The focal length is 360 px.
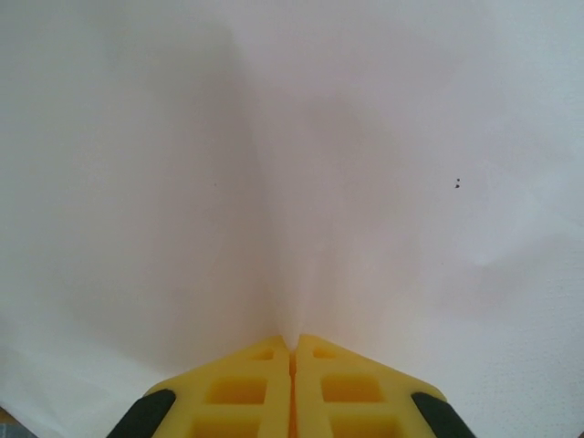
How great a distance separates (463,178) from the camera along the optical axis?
10.2cm

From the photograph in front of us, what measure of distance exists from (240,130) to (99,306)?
58mm

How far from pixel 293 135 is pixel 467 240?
0.06 meters

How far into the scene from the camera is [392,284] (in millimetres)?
102

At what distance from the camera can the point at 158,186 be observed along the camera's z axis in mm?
88

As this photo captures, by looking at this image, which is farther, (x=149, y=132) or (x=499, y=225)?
(x=499, y=225)

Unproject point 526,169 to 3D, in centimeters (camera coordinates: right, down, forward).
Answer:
(7.1, -1.5, 10.6)

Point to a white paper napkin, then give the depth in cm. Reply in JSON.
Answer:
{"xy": [292, 164], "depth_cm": 9.3}

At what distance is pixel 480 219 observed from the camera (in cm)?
10.5

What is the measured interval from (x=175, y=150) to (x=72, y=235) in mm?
33

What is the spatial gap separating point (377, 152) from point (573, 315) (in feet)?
0.26

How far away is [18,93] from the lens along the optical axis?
8.1 cm

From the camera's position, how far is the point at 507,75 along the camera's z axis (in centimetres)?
10.2

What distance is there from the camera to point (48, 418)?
92 millimetres

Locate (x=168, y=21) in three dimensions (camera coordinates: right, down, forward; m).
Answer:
(-0.028, -0.047, 0.084)

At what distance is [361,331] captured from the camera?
0.333 ft
